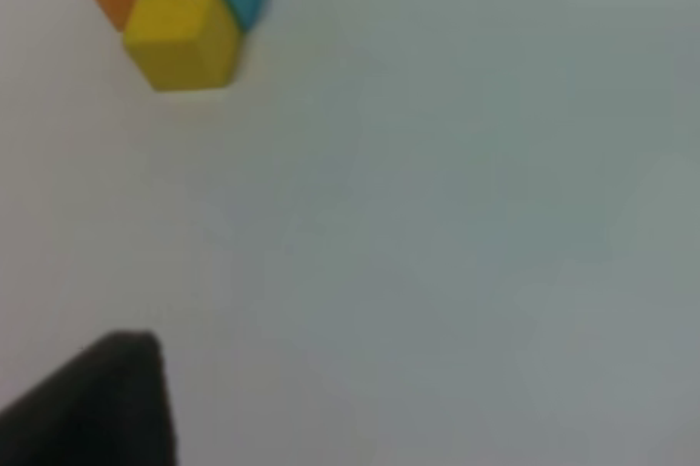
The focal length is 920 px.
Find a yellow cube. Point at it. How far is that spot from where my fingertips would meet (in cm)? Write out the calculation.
Where the fingertips would meet: pixel (509, 371), depth ≈ 12.0 cm
Yellow cube: pixel (180, 39), depth ≈ 44.4 cm
Forward = object depth − fingertip depth = 44.4 − 12.0 = 32.4 cm
Right of the fingertips ≈ -14.4 cm
Down from the fingertips ≈ -7.6 cm
Total distance = √(forward² + right² + down²) = √(32.4² + (-14.4)² + (-7.6)²) = 36.3 cm
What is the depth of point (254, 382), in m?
0.378
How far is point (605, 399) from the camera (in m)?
0.351
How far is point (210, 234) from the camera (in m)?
0.428
